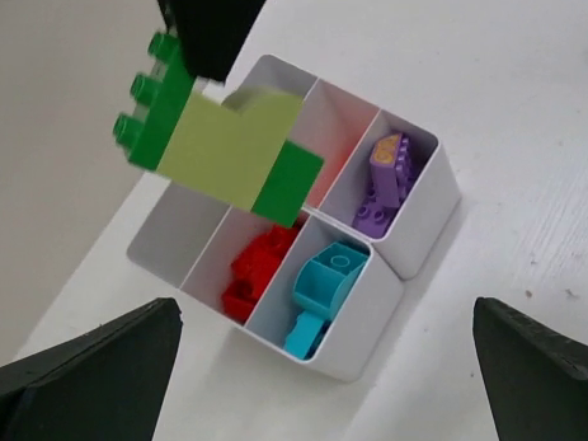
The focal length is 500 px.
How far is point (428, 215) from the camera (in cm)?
37.7
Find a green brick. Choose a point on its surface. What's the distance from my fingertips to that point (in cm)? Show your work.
Where the fingertips would meet: pixel (321, 309), depth ≈ 14.9 cm
Green brick: pixel (294, 172), depth ≈ 19.1 cm
Ahead = object depth - fingertip depth = 19.1 - 14.9 = 4.2 cm
Right of the fingertips ≈ -1.2 cm
Down from the fingertips ≈ -4.8 cm
Distance = √(ahead² + right² + down²) = √(4.2² + (-1.2)² + (-4.8)²) = 6.5 cm
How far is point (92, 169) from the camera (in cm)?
56.9
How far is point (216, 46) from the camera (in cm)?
15.9
